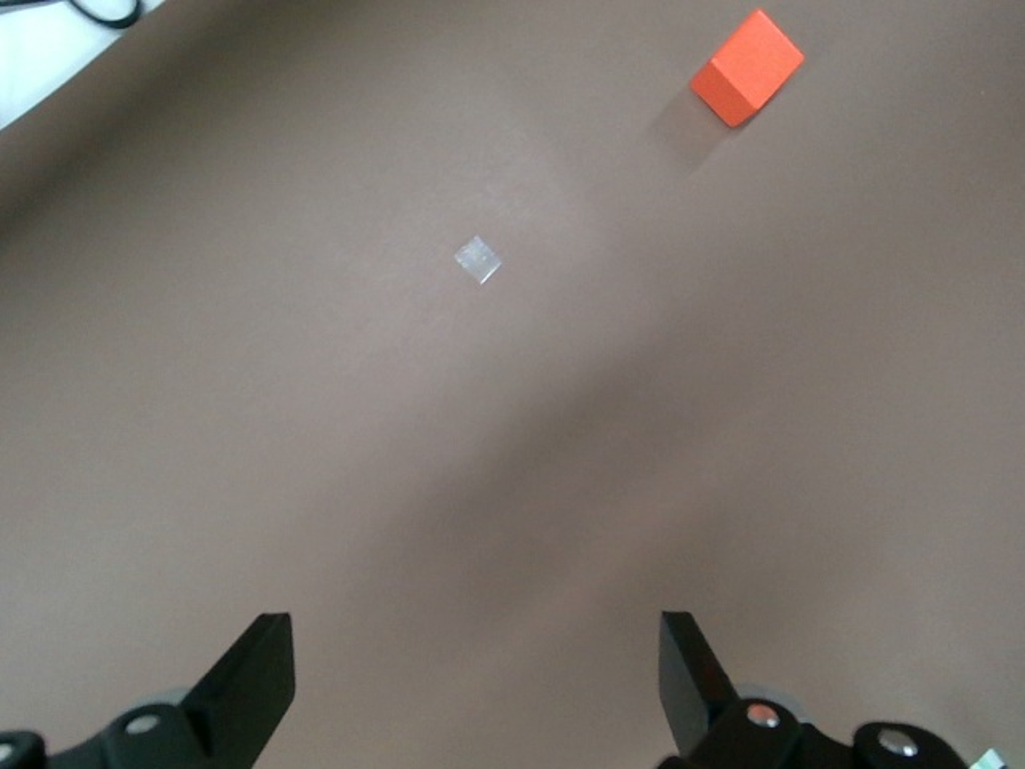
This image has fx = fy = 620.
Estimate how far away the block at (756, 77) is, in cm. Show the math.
Actual size ≈ 5.0 cm
Edges: (722, 46), (775, 94)
Size in the image = √((775 - 722)² + (94 - 46)²) = 72 px
Distance from the camera = focal length · actual size / size in the image = 620 · 5.0 / 72 = 43.1 cm
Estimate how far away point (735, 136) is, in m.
0.48
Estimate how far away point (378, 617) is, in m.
0.52
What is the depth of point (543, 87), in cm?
47.2
